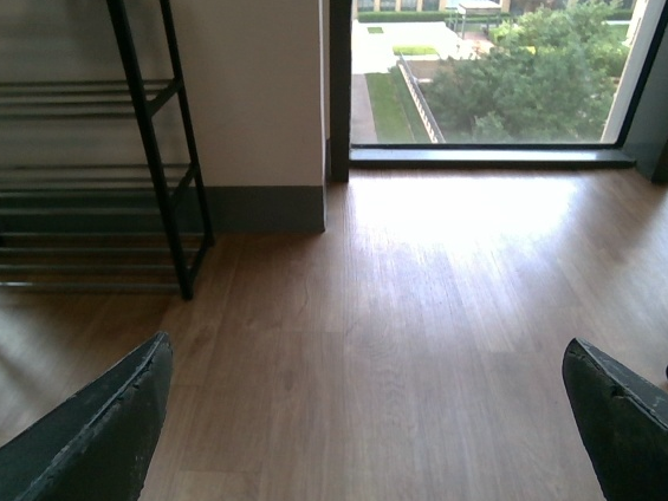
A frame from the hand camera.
Depth of the spot at column 32, row 359 minus depth of the spot at column 607, row 389?
A. 1.045 m B. 0.686 m
Answer: B.
Depth of the spot at column 511, row 93 minus depth of the spot at column 265, row 332?
A. 0.785 m B. 0.527 m
Answer: B.
Depth of the spot at column 530, row 235 minus depth of the spot at column 127, row 38?
A. 0.473 m B. 0.873 m
Answer: A.
Along the viewing direction, how far away is the spot at column 472, row 275?
A. 1.359 m B. 0.958 m C. 1.926 m
Answer: B.
Distance, the spot at column 127, row 38 to the spot at column 265, row 332?
A. 0.077 m B. 0.268 m C. 0.143 m D. 0.499 m
Answer: D.
